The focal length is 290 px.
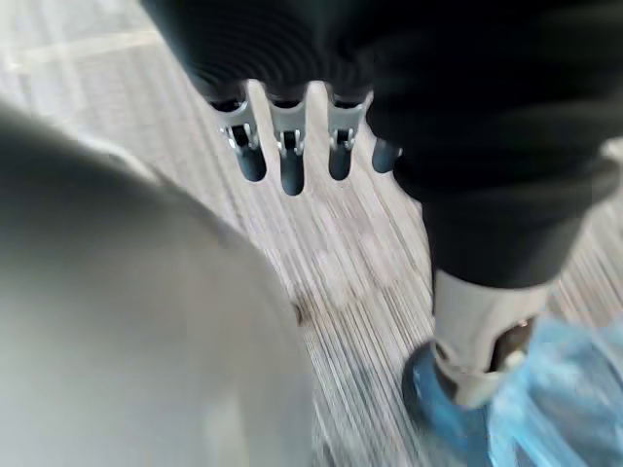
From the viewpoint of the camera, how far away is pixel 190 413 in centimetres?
13.1

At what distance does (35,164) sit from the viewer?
95 mm

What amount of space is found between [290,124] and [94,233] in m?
0.09

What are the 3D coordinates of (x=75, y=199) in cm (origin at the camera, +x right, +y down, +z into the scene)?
(-8.7, -1.5, 10.4)

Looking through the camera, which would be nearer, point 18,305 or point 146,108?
point 18,305

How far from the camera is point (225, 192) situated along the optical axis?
0.56 meters

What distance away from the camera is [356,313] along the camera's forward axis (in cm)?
55.0

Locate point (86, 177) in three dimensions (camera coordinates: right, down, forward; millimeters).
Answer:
(-87, -24, 109)

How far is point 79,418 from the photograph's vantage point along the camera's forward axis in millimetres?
96

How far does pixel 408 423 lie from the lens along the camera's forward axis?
522 millimetres

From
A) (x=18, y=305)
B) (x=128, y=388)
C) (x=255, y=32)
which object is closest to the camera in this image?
(x=255, y=32)

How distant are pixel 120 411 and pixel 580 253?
878 millimetres

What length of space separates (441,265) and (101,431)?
12.3 centimetres

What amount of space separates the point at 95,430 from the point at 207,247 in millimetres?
89

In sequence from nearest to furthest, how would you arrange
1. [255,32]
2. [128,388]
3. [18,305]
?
[255,32], [18,305], [128,388]

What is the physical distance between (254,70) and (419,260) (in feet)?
1.87

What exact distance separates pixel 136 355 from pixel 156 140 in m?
0.55

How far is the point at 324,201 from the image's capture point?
0.59 meters

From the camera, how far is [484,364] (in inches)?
2.63

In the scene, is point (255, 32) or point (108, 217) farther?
point (108, 217)

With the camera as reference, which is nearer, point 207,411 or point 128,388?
point 128,388

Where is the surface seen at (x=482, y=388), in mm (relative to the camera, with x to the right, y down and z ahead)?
(40, 36, 73)

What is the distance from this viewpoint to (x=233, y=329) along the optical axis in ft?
0.55
